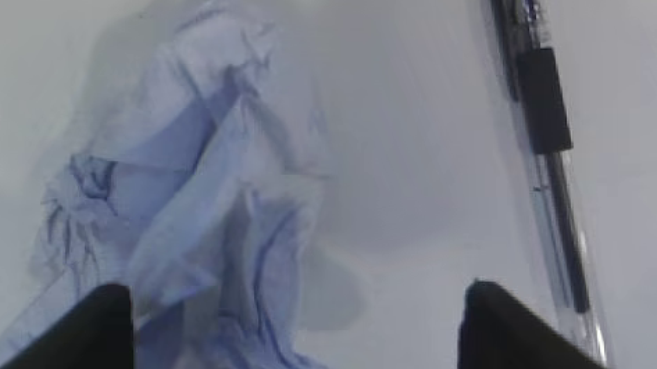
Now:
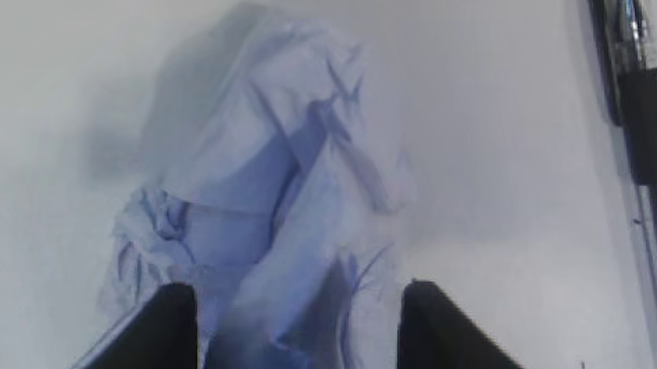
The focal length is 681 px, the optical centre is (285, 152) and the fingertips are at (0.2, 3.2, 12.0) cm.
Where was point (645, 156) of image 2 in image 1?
[540, 126]
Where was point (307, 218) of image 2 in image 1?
[215, 160]
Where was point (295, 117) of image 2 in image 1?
[211, 81]
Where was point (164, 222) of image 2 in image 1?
[90, 182]
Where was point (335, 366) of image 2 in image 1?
[246, 305]
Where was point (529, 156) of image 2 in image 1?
[439, 130]
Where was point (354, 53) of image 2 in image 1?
[268, 27]
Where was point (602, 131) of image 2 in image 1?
[504, 108]
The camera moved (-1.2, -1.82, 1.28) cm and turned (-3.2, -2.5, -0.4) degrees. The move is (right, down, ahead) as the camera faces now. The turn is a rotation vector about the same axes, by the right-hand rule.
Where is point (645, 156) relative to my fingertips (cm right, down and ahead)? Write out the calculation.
In image 1: (540, 126)
Lens distortion: small
With the camera's turn undone = (540, 126) rotated by (3.2, 2.5, 0.4) degrees = (576, 89)
Parallax in x = 576 − 645 = -69 px
Pixels from centre = 576 − 285 = 291 px
Depth = (focal length × move right − pixels from centre × move ahead) ÷ parallax = (681 × (-1.2) − 291 × 1.28) ÷ (-69) = (-817.2 − 372.48) ÷ (-69) = -1189.68 ÷ (-69) = 17.2 cm
Right of the camera = (x − centre x) × depth ÷ focal length = (645 − 285) × 17.2 ÷ 681 = 9.1 cm
Down from the camera = (y − centre y) × depth ÷ focal length = (156 − 152) × 17.2 ÷ 681 = 0.1 cm
From the fingertips = (right, down, depth) − fingertips = (9.1, 0.1, 17.2) − (0.2, 3.2, 12.0) = (8.9, -3.1, 5.2) cm
Between the fingers? no
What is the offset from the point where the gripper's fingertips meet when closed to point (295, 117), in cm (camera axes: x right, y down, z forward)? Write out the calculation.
In image 1: (211, 81)
Lens distortion: small
With the camera's turn undone = (211, 81) rotated by (3.2, 2.5, 0.4) degrees = (241, 42)
Parallax in y = 42 − 117 = -75 px
Pixels from centre = 42 − 152 = -110 px
Depth = (focal length × move down − pixels from centre × move ahead) ÷ parallax = (681 × (-1.82) − (-110) × 1.28) ÷ (-75) = (-1239.42 − (-140.8)) ÷ (-75) = -1098.62 ÷ (-75) = 14.6 cm
Right of the camera = (x − centre x) × depth ÷ focal length = (295 − 285) × 14.6 ÷ 681 = 0.2 cm
Down from the camera = (y − centre y) × depth ÷ focal length = (117 − 152) × 14.6 ÷ 681 = -0.8 cm
From the fingertips = (right, down, depth) − fingertips = (0.2, -0.8, 14.6) − (0.2, 3.2, 12.0) = (0.0, -4.0, 2.6) cm
Between the fingers? no
